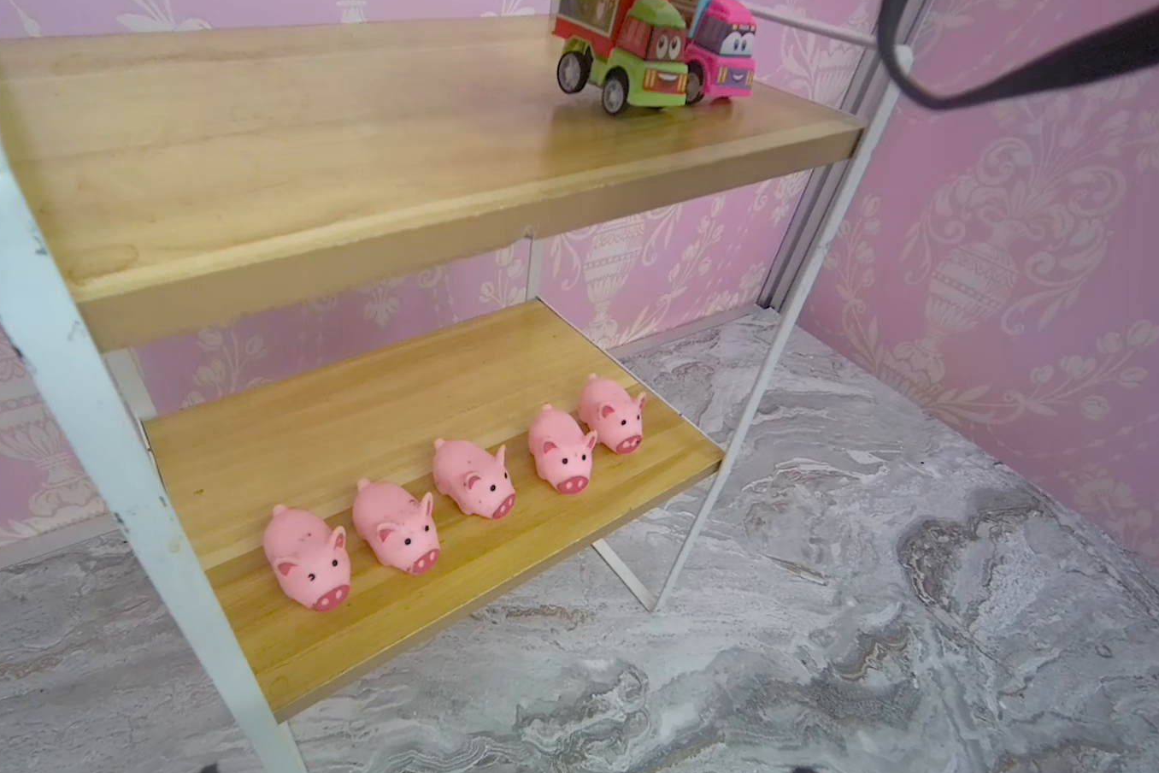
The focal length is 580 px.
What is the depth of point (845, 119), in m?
0.230
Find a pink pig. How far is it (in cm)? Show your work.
Location: (304, 548)
Opposite edges: (263, 540), (349, 576)
Size in the image = sqrt((349 - 263)^2 + (576 - 540)^2) = 93 px
Actual size: about 4.1 cm
Depth = focal length * actual size / size in the image = 580 * 4.1 / 93 = 25.6 cm
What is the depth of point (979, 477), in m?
0.609
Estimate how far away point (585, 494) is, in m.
0.323
